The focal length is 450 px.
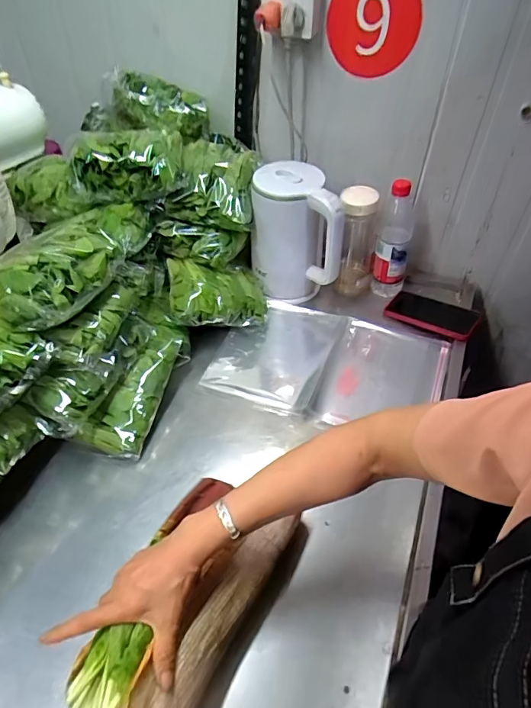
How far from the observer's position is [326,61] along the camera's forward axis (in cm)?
72.0

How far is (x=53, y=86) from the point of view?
1067 millimetres

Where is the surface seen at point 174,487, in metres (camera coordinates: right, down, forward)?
(-0.131, 0.191, 0.638)

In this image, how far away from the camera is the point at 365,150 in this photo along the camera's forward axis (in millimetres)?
1017

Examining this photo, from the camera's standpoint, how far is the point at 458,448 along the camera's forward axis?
34.2cm

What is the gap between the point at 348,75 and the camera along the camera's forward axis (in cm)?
73.2

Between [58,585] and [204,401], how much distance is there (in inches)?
12.75

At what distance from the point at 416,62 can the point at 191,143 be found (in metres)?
0.395

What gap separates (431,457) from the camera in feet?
1.209

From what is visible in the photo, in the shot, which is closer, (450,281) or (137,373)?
(137,373)

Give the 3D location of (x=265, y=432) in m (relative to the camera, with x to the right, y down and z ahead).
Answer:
(-0.001, 0.124, 0.704)

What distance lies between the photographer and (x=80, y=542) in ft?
1.943

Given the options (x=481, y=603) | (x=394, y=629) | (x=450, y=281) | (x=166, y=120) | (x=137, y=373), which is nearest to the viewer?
(x=481, y=603)

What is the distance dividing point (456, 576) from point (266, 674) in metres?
0.287

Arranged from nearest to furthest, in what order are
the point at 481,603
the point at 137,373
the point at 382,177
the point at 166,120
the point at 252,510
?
the point at 481,603 → the point at 252,510 → the point at 137,373 → the point at 166,120 → the point at 382,177

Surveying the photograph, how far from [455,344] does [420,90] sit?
46.5 cm

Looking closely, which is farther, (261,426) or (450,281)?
(450,281)

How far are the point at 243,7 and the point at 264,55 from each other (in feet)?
0.249

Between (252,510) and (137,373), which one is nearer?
(252,510)

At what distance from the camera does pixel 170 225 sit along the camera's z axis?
2.619 feet

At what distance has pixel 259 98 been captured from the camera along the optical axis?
80.1cm

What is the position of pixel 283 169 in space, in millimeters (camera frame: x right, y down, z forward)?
(31, -322, 779)

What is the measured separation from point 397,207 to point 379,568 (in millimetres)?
571
